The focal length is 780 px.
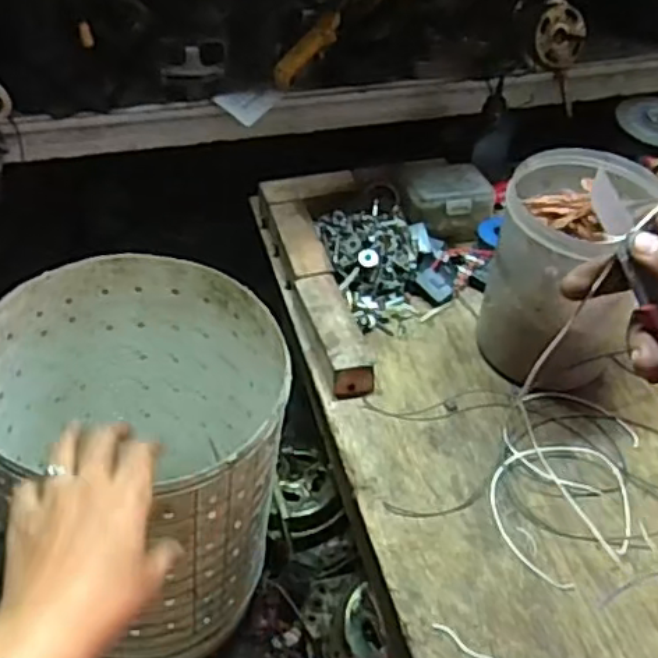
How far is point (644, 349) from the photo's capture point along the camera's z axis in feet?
1.178

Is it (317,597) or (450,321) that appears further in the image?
(317,597)

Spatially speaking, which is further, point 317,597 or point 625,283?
point 317,597

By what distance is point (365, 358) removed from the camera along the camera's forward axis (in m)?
0.694

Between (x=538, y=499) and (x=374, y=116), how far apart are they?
1.630ft

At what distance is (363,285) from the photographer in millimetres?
787

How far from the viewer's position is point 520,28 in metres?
0.926

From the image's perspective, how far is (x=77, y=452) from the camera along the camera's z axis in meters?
0.474

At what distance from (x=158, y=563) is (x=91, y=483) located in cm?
6.1

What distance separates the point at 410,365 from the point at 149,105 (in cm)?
41.5

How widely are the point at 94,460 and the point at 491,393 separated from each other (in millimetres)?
381

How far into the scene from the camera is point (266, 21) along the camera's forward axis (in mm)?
873

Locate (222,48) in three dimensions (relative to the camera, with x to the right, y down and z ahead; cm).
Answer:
(-11.7, -30.8, 84.4)

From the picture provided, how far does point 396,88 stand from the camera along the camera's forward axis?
90.9 cm

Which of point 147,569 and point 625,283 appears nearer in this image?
point 625,283

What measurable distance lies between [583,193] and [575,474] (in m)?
0.243

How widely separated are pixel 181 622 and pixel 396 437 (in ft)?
0.878

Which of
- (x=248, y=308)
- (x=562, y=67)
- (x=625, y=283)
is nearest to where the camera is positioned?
(x=625, y=283)

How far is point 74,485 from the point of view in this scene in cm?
45.3

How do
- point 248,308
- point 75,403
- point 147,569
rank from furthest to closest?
point 75,403 → point 248,308 → point 147,569

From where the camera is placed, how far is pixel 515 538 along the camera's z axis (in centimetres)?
61.7

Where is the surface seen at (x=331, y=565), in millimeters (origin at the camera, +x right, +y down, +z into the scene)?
(3, 269, 893)

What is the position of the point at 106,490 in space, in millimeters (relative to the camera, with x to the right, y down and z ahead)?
(-127, 92, 449)
